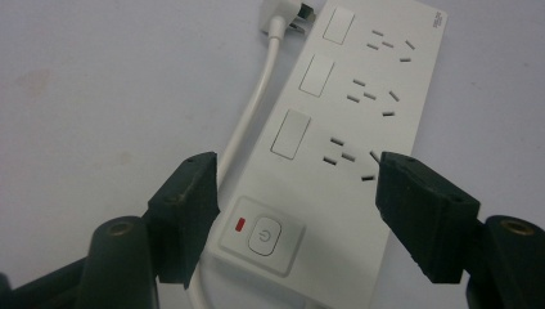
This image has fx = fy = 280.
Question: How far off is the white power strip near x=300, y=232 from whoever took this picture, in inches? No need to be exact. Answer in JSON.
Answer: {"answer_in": 6}

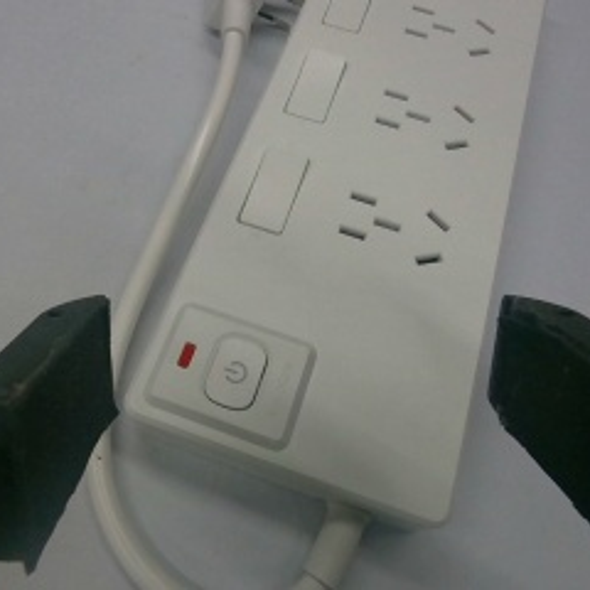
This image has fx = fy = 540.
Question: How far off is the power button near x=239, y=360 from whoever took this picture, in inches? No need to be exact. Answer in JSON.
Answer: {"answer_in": 5}

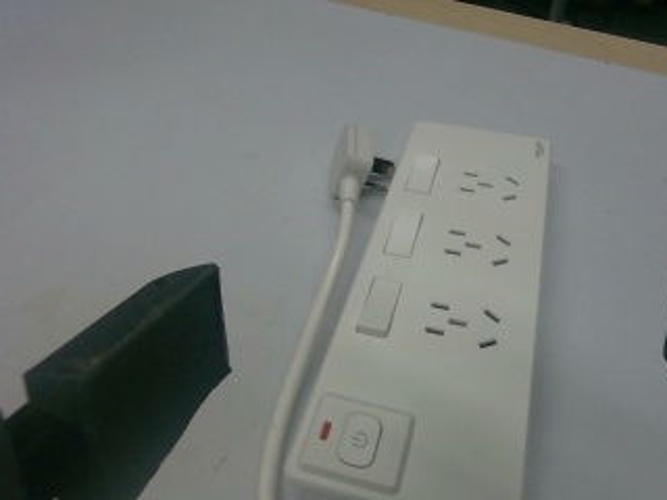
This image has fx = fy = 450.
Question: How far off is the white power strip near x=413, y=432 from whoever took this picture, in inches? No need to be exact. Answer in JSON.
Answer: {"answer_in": 7}

